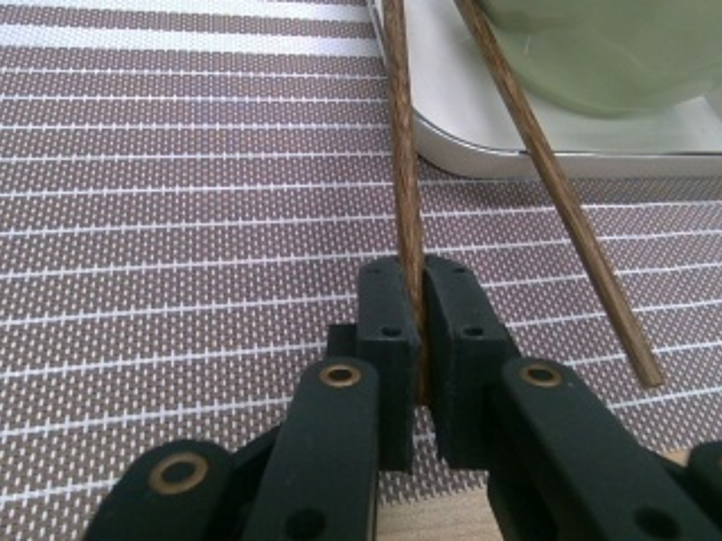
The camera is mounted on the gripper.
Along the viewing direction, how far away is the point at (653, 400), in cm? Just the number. 13.0
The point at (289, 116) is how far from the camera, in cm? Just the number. 16.3
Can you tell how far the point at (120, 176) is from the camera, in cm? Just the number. 14.0
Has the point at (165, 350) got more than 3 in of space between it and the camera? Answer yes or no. yes
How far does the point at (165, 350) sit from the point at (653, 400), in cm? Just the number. 12.6
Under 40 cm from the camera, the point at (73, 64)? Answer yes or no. yes
